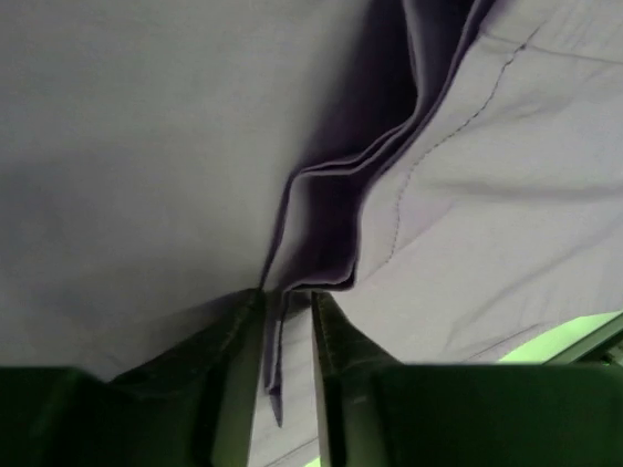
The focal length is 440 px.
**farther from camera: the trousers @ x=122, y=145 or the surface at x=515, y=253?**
the surface at x=515, y=253

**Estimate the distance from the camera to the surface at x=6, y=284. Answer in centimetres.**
8.4 cm

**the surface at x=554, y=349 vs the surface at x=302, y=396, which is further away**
the surface at x=554, y=349

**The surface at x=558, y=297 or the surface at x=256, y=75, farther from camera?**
the surface at x=558, y=297

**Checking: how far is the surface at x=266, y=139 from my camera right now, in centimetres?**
10.1 cm

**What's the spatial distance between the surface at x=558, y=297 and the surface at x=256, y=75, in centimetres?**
27.0 cm

